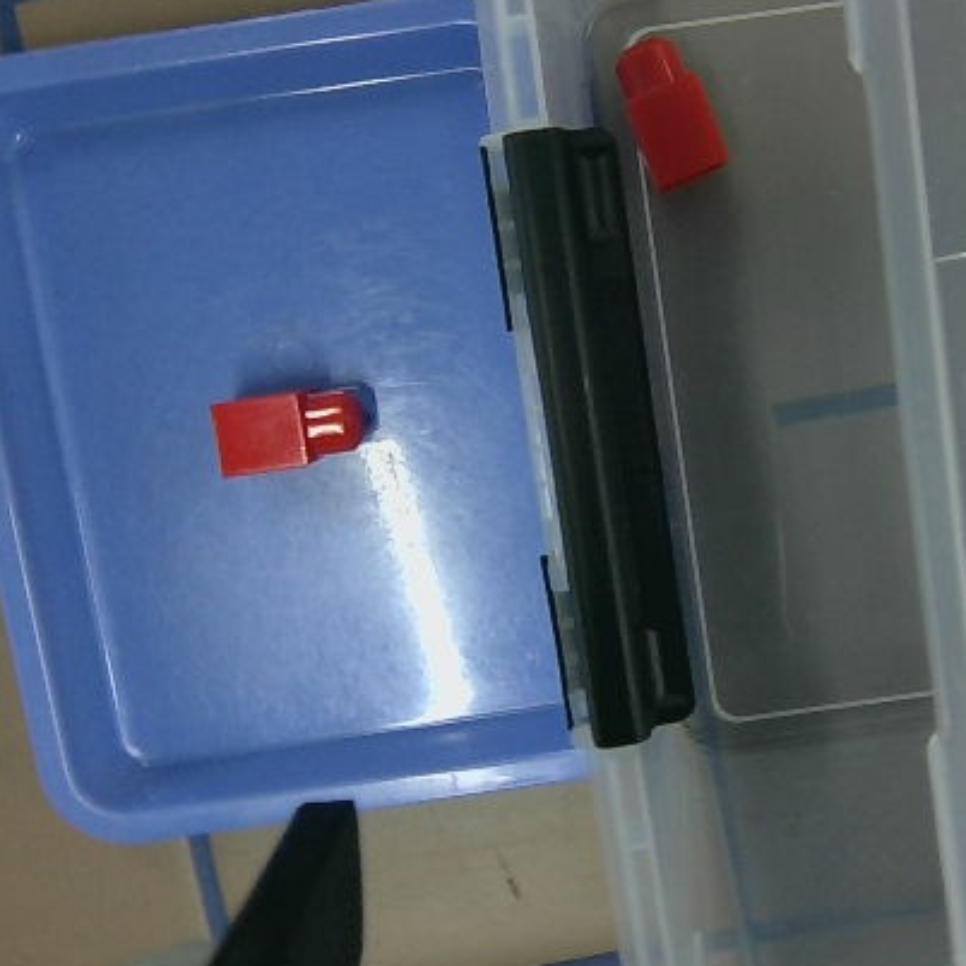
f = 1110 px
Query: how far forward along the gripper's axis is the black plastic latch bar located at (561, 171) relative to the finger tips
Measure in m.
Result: roughly 0.161 m
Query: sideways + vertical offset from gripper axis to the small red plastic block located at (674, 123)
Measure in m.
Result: right 0.009 m / up 0.141 m
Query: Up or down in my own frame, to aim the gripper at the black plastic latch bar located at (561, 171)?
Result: up
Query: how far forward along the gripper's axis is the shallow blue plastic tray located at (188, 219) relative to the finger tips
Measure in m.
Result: roughly 0.331 m
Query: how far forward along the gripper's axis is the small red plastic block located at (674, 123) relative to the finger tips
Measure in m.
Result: roughly 0.295 m
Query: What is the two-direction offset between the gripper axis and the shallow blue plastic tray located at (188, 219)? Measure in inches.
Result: left 7.8 in / up 4.2 in
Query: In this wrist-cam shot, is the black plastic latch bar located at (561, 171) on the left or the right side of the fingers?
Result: left
